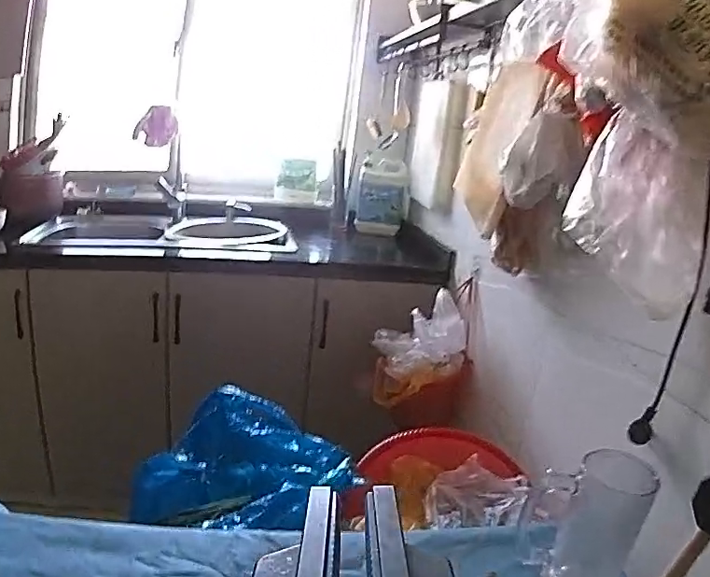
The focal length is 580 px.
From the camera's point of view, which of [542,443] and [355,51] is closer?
[542,443]

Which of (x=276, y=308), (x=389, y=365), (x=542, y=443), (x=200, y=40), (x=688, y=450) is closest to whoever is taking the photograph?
(x=688, y=450)

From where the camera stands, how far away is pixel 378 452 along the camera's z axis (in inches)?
37.55

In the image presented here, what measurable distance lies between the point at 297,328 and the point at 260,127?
0.816 meters

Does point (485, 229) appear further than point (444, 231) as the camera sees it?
No

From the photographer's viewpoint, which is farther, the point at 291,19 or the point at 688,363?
the point at 291,19

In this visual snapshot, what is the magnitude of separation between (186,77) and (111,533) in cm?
165.6

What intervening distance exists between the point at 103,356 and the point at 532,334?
1.027 metres

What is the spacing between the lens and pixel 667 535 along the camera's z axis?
24.50 inches

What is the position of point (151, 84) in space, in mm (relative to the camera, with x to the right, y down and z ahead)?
(-685, -709, 1792)

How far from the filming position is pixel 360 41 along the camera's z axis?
1.799m

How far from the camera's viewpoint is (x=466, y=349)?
1.338m

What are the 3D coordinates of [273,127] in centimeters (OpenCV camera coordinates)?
(-27.4, -55.4, 190.4)

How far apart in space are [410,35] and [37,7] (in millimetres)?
1271

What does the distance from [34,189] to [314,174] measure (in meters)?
0.914

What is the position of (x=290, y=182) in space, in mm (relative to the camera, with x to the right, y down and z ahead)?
(-214, -357, 1902)

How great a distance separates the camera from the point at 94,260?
4.252 ft

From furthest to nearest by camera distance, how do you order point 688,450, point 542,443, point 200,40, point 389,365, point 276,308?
point 200,40 > point 276,308 > point 389,365 > point 542,443 > point 688,450

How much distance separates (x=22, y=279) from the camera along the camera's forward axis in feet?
4.150

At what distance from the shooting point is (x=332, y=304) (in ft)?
4.731

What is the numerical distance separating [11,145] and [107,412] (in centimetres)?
99.3

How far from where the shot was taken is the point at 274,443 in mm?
844

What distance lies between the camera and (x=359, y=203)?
1820mm
